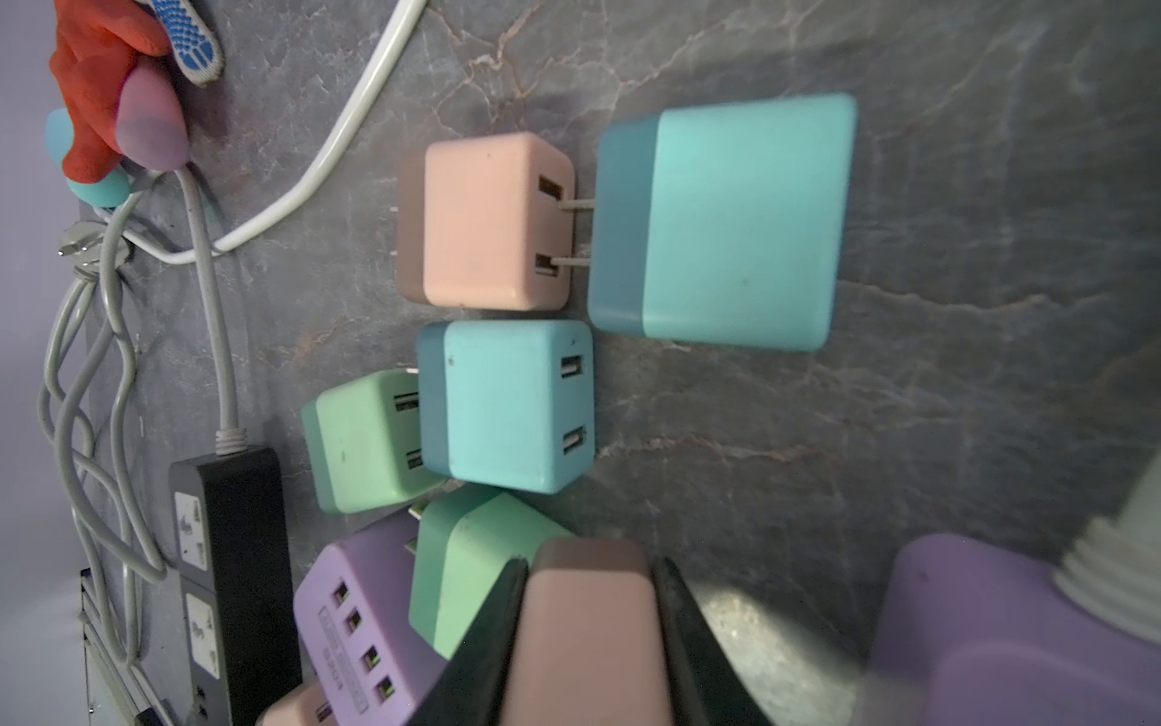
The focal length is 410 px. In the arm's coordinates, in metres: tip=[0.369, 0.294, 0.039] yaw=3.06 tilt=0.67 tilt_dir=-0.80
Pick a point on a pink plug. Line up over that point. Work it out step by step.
Pink plug: pixel (584, 628)
Where the gripper would land: (626, 535)
Gap right in the image ≈ 0.012 m, ignoring height (the point only appears left of the landing spot because of the viewpoint)
Gap up in the image ≈ 0.006 m, ignoring height (the point only appears below the landing spot because of the viewpoint)
Image right, in the arm's axes = (cos(yaw), sin(yaw)) = (cos(3.06), sin(3.06)) = (-0.997, 0.082)
Image up, in the arm's axes = (-sin(yaw), cos(yaw)) = (-0.082, -0.997)
Move = gap right × image right + gap up × image up = 0.012 × (-0.997, 0.082) + 0.006 × (-0.082, -0.997) = (-0.012, -0.005) m
Target = tip + move = (0.369, 0.294) + (-0.012, -0.005) = (0.357, 0.289) m
Length of the move = √((-0.012)² + (-0.005)²) = 0.013 m
Lined up to begin with (within 0.02 m)? 0.013 < 0.02, so yes
